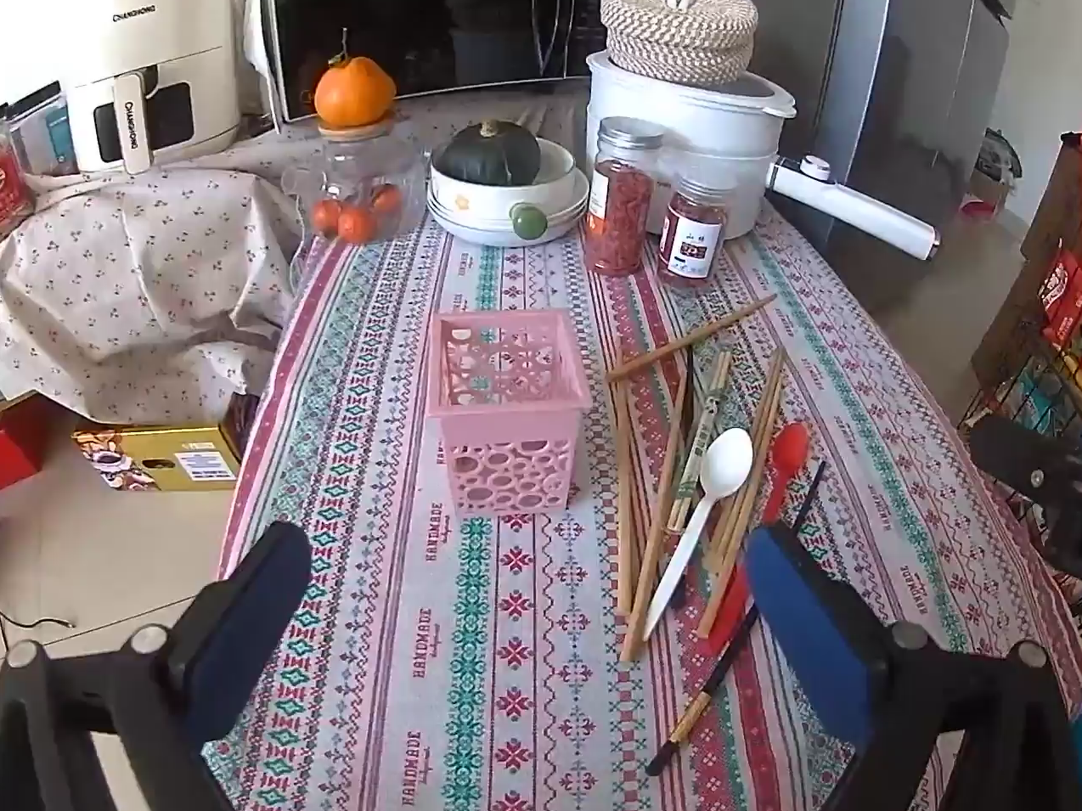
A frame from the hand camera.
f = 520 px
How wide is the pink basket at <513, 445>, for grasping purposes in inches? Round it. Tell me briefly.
About 3 in.
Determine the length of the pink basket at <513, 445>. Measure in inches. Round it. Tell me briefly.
Maybe 5 in.
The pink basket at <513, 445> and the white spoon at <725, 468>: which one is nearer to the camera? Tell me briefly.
Should be the pink basket.
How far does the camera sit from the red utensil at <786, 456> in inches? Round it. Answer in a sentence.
The camera is 13 in from the red utensil at <786, 456>.
